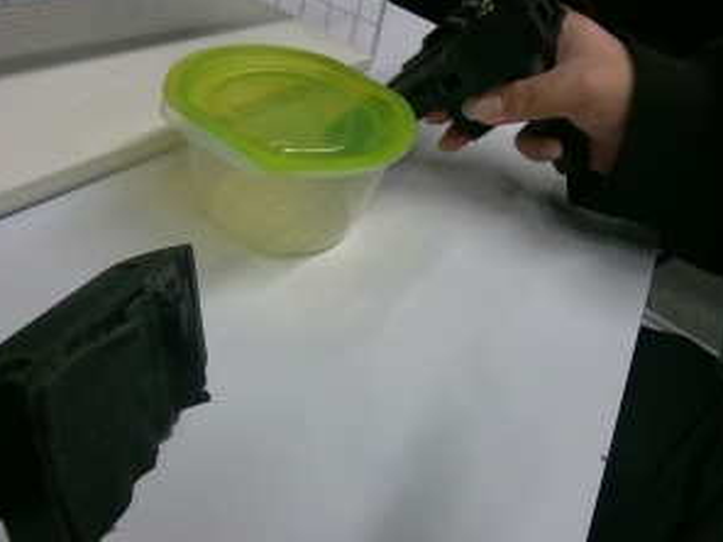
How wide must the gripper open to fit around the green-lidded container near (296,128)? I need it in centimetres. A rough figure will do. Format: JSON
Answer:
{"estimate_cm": 10}
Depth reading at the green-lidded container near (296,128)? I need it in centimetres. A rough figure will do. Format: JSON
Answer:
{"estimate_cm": 24}
